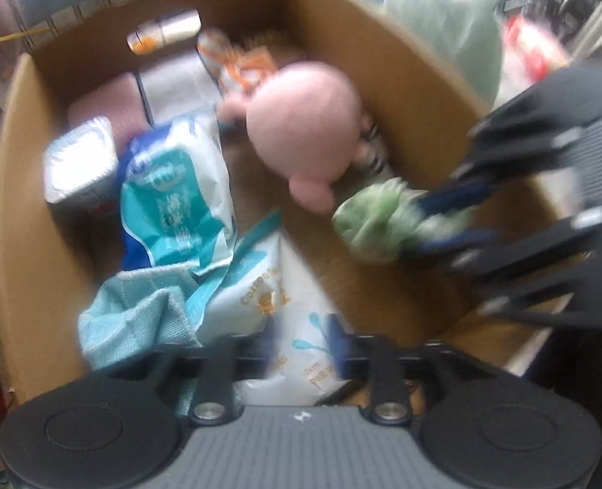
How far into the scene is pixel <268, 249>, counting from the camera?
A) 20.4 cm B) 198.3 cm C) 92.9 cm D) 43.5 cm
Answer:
A
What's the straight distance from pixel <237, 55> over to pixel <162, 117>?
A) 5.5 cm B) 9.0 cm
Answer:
B
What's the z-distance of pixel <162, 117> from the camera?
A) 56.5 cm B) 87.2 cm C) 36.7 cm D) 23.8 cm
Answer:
D
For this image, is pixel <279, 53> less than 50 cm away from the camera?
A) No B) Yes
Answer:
B
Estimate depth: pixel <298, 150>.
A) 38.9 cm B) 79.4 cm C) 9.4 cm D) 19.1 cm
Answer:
D
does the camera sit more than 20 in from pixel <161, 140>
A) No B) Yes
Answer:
A
